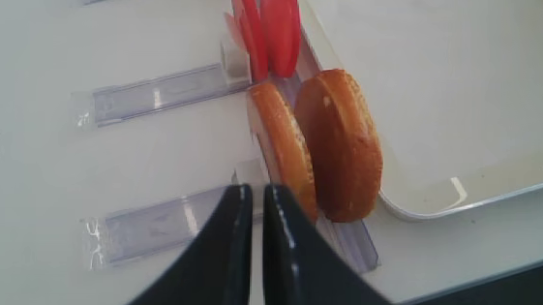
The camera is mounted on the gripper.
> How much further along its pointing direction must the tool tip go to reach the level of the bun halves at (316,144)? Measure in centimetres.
approximately 16.6 cm
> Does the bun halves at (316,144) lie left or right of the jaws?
right
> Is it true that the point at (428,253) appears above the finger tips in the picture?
no
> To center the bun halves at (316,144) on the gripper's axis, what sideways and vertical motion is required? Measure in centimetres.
right 4.0 cm, then down 6.9 cm
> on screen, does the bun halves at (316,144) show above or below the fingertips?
above
